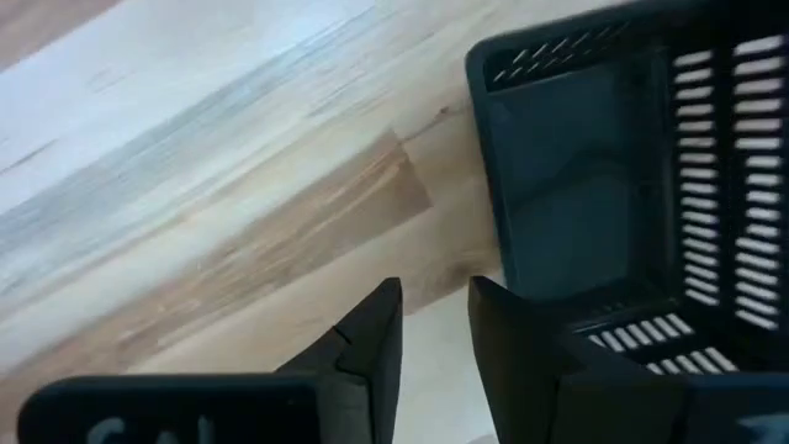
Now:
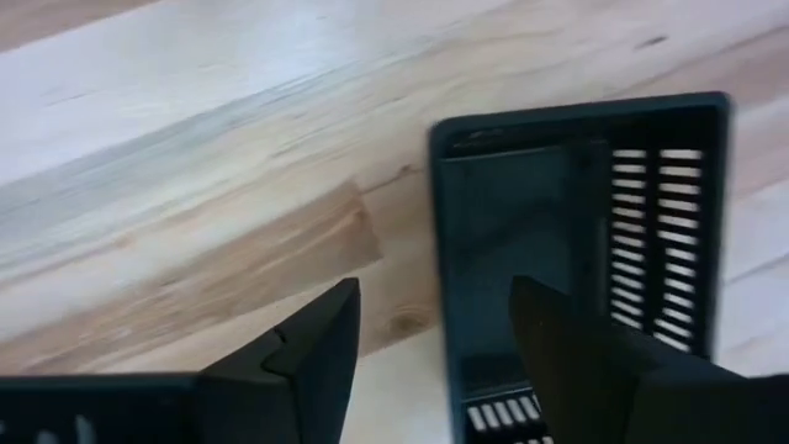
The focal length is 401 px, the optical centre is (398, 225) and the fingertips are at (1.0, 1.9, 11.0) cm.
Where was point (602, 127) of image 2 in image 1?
[660, 31]
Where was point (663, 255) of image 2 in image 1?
[742, 168]
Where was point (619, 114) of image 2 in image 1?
[678, 9]
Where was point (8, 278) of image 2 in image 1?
[84, 264]
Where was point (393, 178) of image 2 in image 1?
[433, 122]
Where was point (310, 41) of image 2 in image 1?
out of view
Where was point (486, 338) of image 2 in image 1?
[550, 279]
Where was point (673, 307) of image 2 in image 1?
[758, 222]
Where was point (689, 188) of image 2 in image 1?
[769, 82]
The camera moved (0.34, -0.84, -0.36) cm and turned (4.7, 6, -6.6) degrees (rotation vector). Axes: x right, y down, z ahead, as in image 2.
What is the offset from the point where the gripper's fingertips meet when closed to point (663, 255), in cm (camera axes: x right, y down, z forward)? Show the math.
Match in image 1: (742, 168)
Lens distortion: small, but the point shifts too little to triangulate reliably
Depth ~ 17.6 cm
Right of the camera ~ 11.8 cm
Down from the camera ~ 1.3 cm
From the fingertips = (right, down, depth) - fingertips = (11.8, 1.3, 17.6) - (1.0, 1.9, 11.0) = (10.8, -0.6, 6.6) cm
Is that point where the fingertips would close? no
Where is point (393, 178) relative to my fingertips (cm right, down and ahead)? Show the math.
Match in image 1: (433, 122)
Lens distortion: small
Corrected for the turn = (433, 122) rotated by (-4.7, -6, 6.6) degrees = (400, 159)
Disparity in y = 159 - 178 = -19 px
Pixels from centre = 159 - 225 = -66 px
Depth = (focal length * move down - pixels from centre * move ahead) / disparity = (401 * (-0.84) - (-66) * (-0.36)) / (-19) = (-336.84 - 23.76) / (-19) = -360.6 / (-19) = 19.0 cm
Right of the camera = (x - centre x) * depth / focal length = (393 - 398) * 19.0 / 401 = -0.2 cm
Down from the camera = (y - centre y) * depth / focal length = (178 - 225) * 19.0 / 401 = -2.2 cm
From the fingertips = (right, down, depth) - fingertips = (-0.2, -2.2, 19.0) - (1.0, 1.9, 11.0) = (-1.2, -4.1, 8.0) cm
Is that point where the fingertips would close? no
